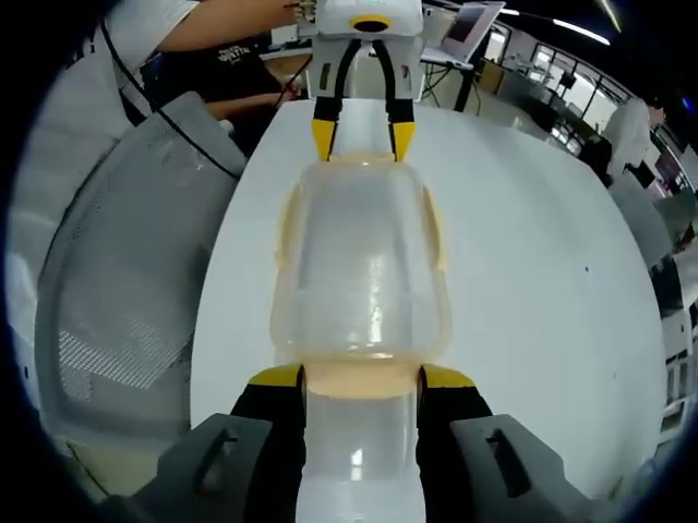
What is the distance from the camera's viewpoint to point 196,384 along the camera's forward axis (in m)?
0.170

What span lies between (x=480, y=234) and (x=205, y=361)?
35.6 centimetres

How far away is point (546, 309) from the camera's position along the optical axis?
0.224m

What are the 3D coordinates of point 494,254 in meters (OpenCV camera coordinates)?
(0.175, -0.014, 0.260)

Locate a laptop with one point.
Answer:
(465, 27)

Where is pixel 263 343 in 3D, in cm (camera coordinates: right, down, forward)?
(-9.0, 7.4, 19.8)

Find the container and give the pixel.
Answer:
[365, 272]

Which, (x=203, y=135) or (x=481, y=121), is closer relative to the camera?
(x=203, y=135)

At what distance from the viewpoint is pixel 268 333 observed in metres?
0.203

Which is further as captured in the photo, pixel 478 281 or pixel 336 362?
pixel 478 281

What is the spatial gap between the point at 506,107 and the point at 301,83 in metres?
4.028

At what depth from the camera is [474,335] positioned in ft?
0.689

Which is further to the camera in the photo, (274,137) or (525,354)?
(274,137)

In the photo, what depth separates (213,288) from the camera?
0.729 ft

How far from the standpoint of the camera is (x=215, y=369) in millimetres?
180

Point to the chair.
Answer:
(120, 272)

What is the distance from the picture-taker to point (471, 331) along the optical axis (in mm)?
212

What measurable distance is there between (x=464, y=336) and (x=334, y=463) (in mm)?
175

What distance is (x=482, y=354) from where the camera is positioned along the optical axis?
0.655 ft

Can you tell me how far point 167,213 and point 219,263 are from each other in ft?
0.349
